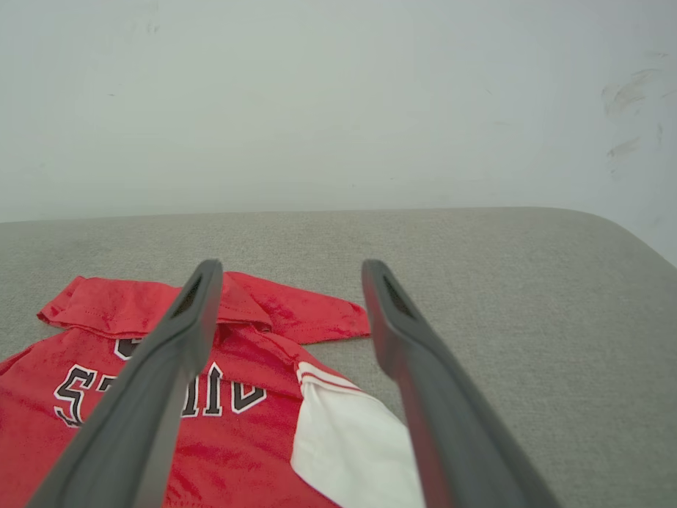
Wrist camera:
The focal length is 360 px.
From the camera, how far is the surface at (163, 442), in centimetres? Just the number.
6.1

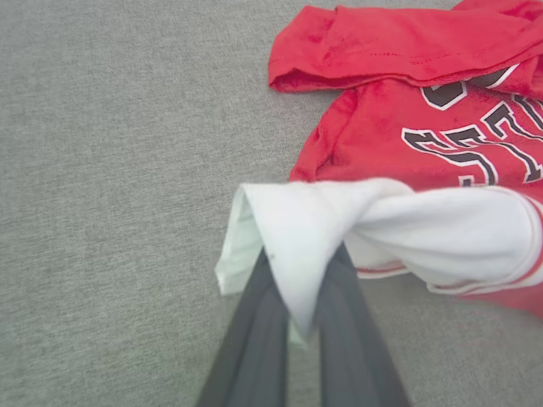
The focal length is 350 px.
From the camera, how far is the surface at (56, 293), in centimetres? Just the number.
17.2

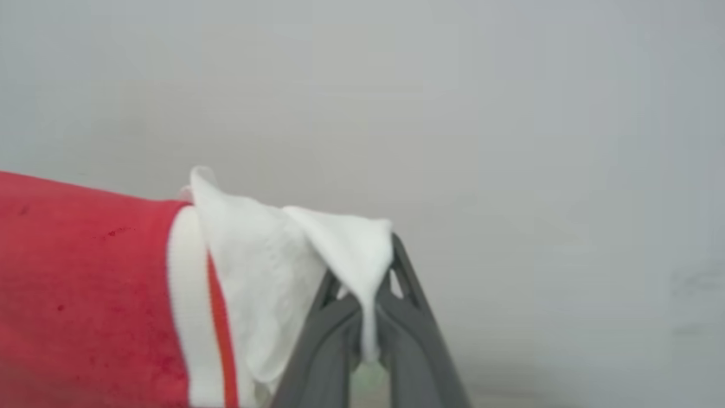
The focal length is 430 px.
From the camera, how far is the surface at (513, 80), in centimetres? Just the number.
45.4

